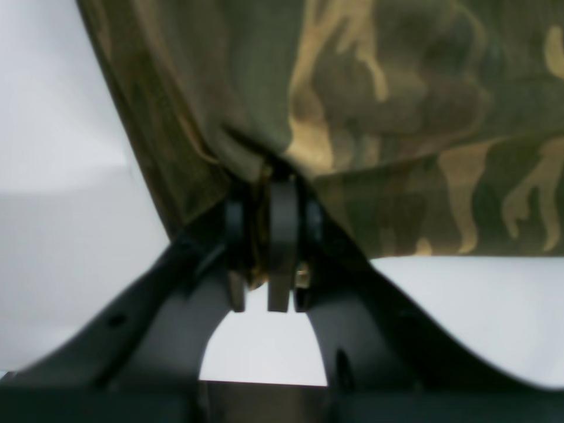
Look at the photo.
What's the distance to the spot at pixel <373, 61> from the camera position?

4.0 inches

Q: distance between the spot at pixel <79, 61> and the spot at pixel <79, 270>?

3.3 inches

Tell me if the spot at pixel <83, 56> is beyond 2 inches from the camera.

yes

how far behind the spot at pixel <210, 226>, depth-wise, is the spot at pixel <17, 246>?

1.6 inches

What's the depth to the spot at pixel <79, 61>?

4.1 inches

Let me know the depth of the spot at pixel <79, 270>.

5.3 inches

